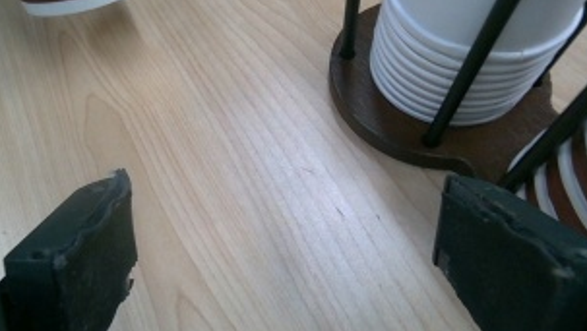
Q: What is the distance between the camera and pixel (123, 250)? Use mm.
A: about 87 mm
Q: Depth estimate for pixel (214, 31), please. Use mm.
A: about 250 mm
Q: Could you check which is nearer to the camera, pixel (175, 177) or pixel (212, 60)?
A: pixel (175, 177)
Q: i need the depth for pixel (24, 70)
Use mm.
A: about 234 mm
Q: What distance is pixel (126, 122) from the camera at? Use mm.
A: about 217 mm
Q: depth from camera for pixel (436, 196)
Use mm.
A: about 200 mm
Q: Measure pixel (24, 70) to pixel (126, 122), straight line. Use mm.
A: about 80 mm
